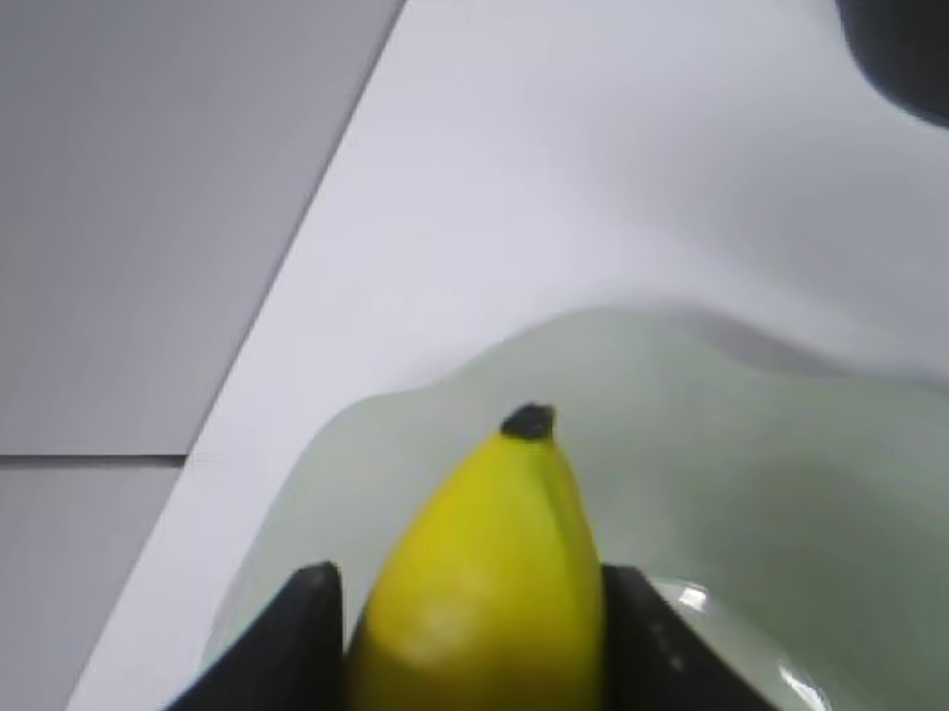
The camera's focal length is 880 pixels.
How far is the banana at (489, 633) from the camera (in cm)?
10.4
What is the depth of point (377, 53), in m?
0.282
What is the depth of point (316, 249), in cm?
28.6
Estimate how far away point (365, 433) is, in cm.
23.3
